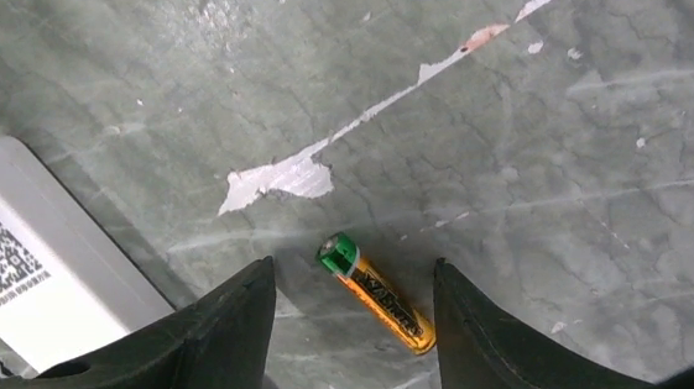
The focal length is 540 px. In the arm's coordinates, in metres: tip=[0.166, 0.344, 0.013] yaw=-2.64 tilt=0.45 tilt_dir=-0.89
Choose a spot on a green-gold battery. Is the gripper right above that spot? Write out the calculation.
Green-gold battery: pixel (338, 255)
Spot straight below the gripper: (351, 273)
Error right in the image ≈ -0.002 m
Error up in the image ≈ 0.009 m
Image right, in the arm's axes = (cos(yaw), sin(yaw)) = (cos(-2.64), sin(-2.64)) = (-0.877, -0.481)
Image up, in the arm's axes = (-sin(yaw), cos(yaw)) = (0.481, -0.877)
Move = error right · image right + error up · image up = -0.002 · (-0.877, -0.481) + 0.009 · (0.481, -0.877) = (0.006, -0.007) m
Target = tip + move = (0.166, 0.344) + (0.006, -0.007) = (0.172, 0.337) m
Distance to move = √(0.006² + (-0.007)²) = 0.009 m
Lined up (within 0.02 m)? 0.009 < 0.02, so yes
